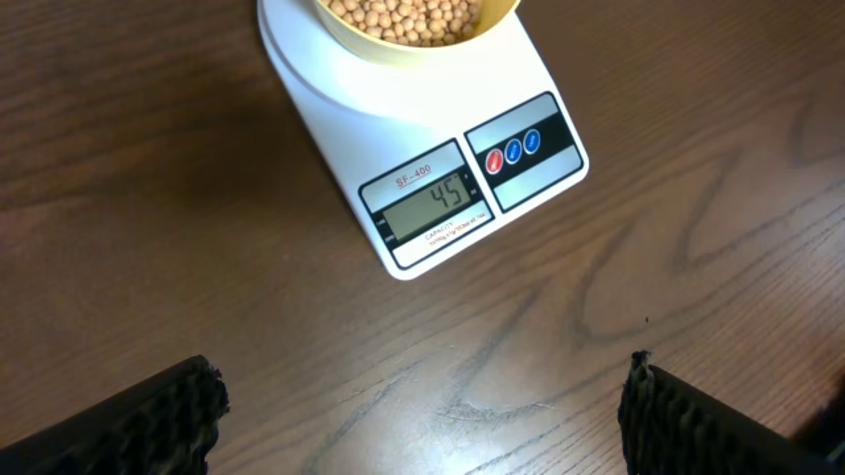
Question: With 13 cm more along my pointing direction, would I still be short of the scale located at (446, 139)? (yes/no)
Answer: yes

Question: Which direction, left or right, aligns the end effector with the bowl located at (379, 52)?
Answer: left

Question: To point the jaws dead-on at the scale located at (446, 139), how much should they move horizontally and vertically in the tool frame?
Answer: right by 1.2 cm and up by 1.2 cm

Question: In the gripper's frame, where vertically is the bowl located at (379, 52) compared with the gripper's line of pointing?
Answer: up by 6.2 cm

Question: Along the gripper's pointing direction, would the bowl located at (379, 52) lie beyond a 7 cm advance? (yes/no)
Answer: yes

